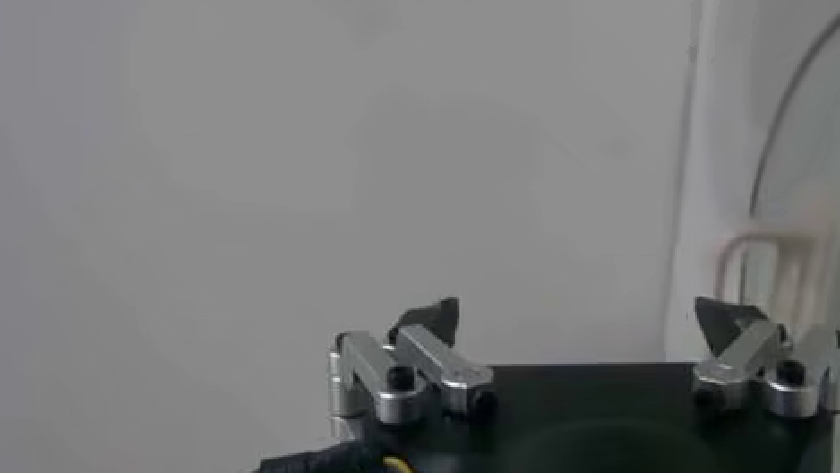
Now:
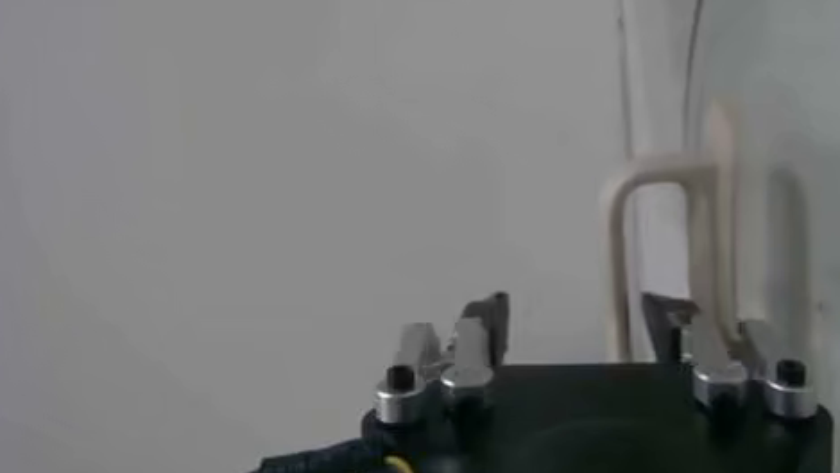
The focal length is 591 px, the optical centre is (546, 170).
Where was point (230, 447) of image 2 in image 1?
[267, 388]
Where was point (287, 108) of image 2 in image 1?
[372, 89]
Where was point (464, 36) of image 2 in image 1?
[547, 49]
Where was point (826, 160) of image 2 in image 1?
out of view
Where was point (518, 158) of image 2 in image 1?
[577, 169]
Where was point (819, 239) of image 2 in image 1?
out of view
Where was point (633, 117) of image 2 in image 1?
[691, 149]
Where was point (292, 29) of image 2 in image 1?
[389, 17]
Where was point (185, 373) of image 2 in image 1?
[238, 315]
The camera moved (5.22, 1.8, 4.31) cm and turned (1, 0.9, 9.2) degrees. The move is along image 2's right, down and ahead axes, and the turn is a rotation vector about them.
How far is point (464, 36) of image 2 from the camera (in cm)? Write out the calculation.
Same point in image 1: (547, 49)
Lens distortion: small
Corrected for the turn = (547, 49) rotated by (-1, -0.9, -9.2) degrees = (519, 62)
Disparity in x = 519 - 464 = 55 px
Pixels from centre = 519 - 546 = -27 px
Depth = (focal length * move right - pixels from centre * move ahead) / disparity = (591 * 5.22 - (-27) * 4.31) / 55 = (3085.02 - (-116.37)) / 55 = 3201.39 / 55 = 58.2 cm
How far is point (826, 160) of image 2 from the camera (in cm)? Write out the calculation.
Same point in image 1: out of view, so can't triangulate
Depth by eye ≈ 18.9 cm
